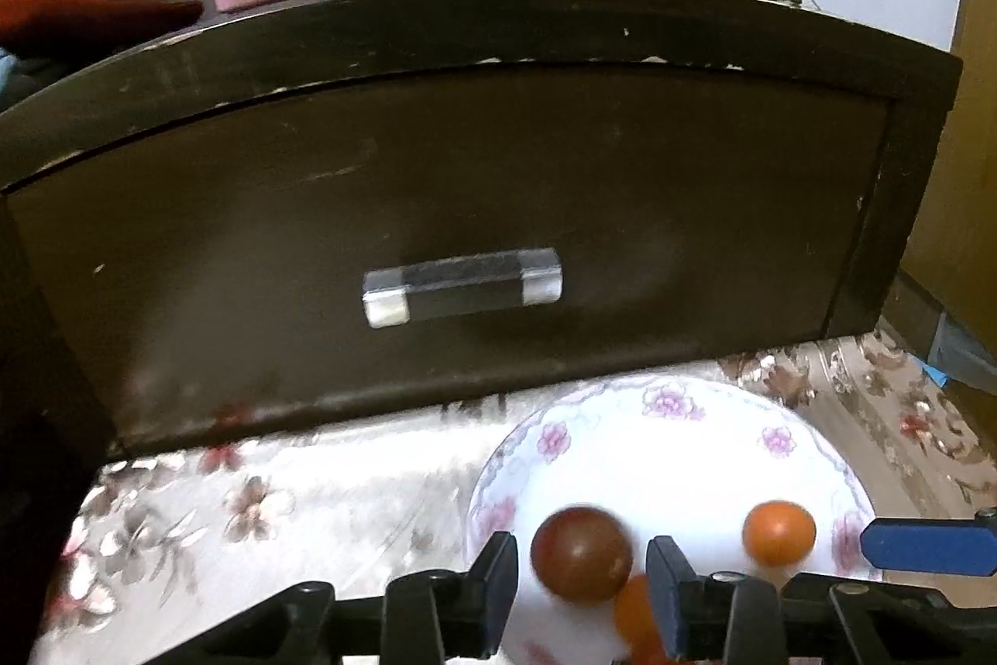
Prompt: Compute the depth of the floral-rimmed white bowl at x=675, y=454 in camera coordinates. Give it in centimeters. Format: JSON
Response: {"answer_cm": 28.6}

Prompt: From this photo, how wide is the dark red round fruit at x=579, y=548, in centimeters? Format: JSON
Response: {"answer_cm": 3.9}

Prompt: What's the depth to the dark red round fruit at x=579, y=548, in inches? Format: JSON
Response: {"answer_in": 8.4}

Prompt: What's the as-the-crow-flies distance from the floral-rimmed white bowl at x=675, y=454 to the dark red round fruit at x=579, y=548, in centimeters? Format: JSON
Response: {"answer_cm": 9.2}

